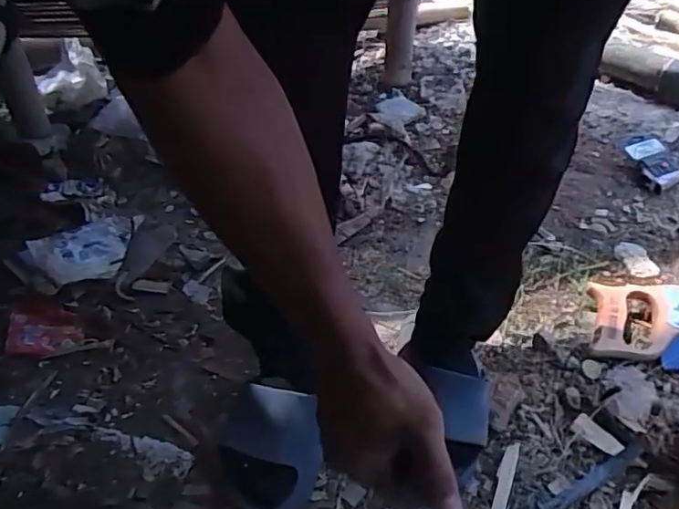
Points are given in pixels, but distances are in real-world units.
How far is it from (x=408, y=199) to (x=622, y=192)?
1.339ft

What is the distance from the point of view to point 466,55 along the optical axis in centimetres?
153.3

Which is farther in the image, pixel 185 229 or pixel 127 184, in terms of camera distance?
pixel 127 184

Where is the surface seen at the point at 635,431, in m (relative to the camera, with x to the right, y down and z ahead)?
(0.379, 0.229, 0.725)

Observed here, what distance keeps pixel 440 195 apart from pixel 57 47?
0.98m

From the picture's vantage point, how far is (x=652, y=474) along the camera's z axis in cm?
68.2

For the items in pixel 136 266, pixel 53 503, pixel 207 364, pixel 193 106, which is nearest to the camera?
pixel 193 106

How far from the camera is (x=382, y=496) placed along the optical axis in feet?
2.19

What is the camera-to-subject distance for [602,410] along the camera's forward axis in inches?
29.37

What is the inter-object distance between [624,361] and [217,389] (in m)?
0.58

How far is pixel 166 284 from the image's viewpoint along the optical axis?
0.94 meters

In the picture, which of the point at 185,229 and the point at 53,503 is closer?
the point at 53,503

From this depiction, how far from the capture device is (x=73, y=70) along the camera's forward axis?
54.17 inches

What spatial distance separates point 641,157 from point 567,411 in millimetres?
612

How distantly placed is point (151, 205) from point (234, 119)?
0.85m

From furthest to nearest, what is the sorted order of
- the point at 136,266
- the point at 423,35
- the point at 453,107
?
the point at 423,35 → the point at 453,107 → the point at 136,266

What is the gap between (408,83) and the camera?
1489mm

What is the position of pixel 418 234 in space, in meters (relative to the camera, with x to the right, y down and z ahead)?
(0.143, -0.034, 1.039)

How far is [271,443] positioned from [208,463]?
10.3cm

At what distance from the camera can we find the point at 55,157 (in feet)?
3.83

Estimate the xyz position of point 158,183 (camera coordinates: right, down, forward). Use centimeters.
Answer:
(-38.0, -14.6, 117.9)

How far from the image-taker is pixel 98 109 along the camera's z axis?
1.30 m

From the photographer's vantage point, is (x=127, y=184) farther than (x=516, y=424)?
Yes
